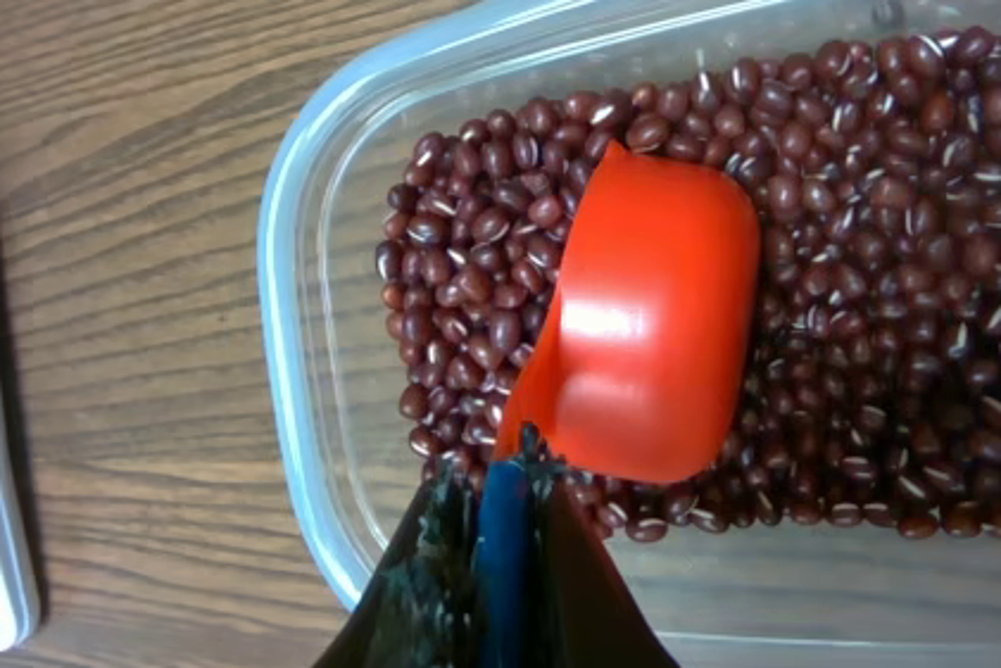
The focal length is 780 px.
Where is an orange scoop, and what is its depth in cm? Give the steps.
Position in the image: (626, 393)
Edge pixels: (603, 471), (680, 165)
Apparent size = √((680 - 603)² + (471 - 165)²) = 316 px
Actual size ≈ 5.8 cm
Distance from the camera = focal length · actual size / apparent size = 780 · 5.8 / 316 = 14.3 cm
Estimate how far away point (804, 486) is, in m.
0.15
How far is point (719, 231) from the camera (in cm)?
13.7
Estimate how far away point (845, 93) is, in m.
0.14
